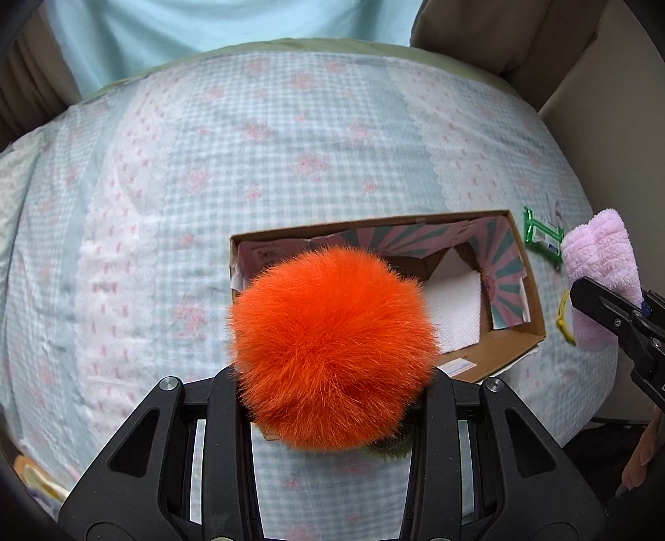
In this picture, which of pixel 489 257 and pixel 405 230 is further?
pixel 489 257

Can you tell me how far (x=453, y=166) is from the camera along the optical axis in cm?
38.2

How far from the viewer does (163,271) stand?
278mm

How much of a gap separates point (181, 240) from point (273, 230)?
17.4 centimetres

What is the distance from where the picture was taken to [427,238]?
27.0cm

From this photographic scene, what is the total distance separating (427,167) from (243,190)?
0.28 metres

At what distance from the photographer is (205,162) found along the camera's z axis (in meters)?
0.33

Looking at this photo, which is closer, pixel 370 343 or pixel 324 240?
pixel 370 343

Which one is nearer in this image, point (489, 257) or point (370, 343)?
point (370, 343)

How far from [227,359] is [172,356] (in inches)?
2.93

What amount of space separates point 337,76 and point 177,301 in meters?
0.48

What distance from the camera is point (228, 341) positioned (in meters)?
0.26

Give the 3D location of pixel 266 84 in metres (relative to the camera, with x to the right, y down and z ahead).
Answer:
(-0.126, -0.327, 0.394)

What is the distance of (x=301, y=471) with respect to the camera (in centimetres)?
22.3

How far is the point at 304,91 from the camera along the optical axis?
0.39 meters

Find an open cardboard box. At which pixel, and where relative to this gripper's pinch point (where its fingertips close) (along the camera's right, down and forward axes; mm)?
[534, 308], offset (238, 26, 97)

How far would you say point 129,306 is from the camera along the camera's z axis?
10.10 inches

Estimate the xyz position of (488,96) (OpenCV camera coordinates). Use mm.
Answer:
(405, -418, 478)

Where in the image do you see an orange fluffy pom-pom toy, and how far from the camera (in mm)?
(333, 346), 61 mm
